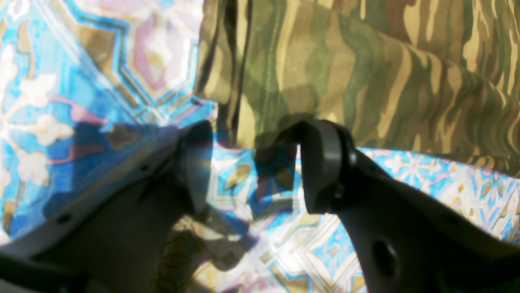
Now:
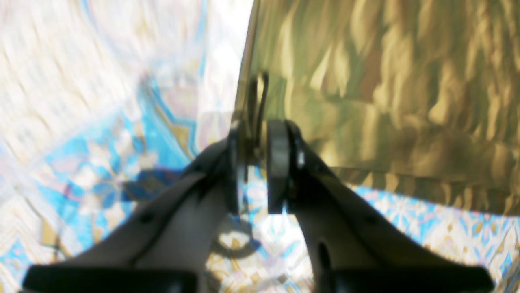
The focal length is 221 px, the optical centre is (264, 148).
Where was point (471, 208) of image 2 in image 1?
[484, 167]
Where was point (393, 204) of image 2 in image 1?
[406, 162]
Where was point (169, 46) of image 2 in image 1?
out of view
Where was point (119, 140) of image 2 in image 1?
out of view
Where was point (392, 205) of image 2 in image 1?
[405, 163]
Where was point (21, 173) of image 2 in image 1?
out of view
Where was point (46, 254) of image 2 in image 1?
out of view
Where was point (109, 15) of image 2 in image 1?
out of view
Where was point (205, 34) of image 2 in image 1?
out of view
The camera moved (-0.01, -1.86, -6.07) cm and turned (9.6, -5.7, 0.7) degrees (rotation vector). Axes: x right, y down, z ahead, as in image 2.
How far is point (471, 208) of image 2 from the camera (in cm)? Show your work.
In image 1: (484, 167)
Lens distortion: small
Without the rotation = (484, 167) rotated by (-9.6, 5.7, -0.7) degrees = (541, 207)
Disparity in x = 541 − 471 = 70 px
Pixels from centre = 541 − 264 = 277 px
Depth = (focal length × move right − pixels from centre × move ahead) ÷ disparity = (221 × (-0.01) − 277 × (-6.07)) ÷ 70 = (-2.21 − (-1681.39)) ÷ 70 = 1679.18 ÷ 70 = 24.0 cm
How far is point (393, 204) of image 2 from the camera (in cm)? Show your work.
In image 1: (406, 162)
Lens distortion: small
Without the rotation = (406, 162) rotated by (-9.6, 5.7, -0.7) degrees = (444, 200)
Disparity in x = 444 − 393 = 51 px
Pixels from centre = 444 − 264 = 180 px
Depth = (focal length × move right − pixels from centre × move ahead) ÷ disparity = (221 × (-0.01) − 180 × (-6.07)) ÷ 51 = (-2.21 − (-1092.6)) ÷ 51 = 1090.39 ÷ 51 = 21.4 cm
